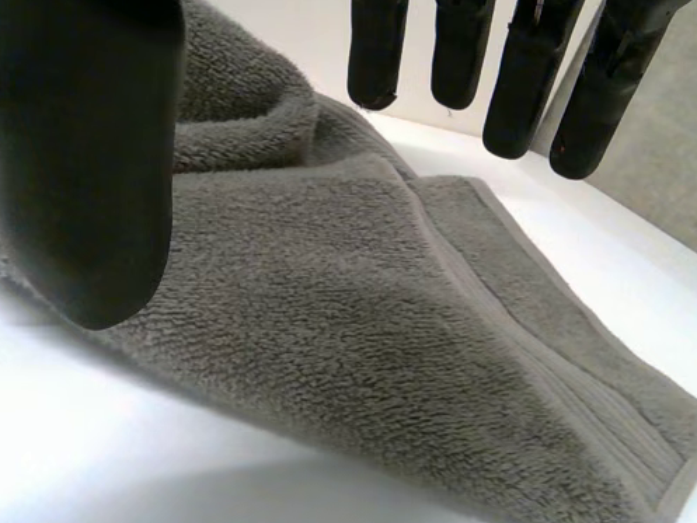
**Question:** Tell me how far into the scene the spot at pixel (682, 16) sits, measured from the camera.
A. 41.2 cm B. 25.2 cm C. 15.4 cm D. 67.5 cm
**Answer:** D. 67.5 cm

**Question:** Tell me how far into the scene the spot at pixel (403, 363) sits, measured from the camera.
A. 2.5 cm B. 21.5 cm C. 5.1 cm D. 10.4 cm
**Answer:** B. 21.5 cm

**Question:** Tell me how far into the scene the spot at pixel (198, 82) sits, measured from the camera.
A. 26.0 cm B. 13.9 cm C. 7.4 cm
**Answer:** A. 26.0 cm

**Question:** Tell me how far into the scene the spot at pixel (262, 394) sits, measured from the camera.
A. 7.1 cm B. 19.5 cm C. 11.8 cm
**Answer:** B. 19.5 cm

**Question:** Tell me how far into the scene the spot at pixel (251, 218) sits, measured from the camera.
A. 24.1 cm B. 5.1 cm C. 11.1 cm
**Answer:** A. 24.1 cm

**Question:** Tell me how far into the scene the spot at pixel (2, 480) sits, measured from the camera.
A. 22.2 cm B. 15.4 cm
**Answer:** B. 15.4 cm

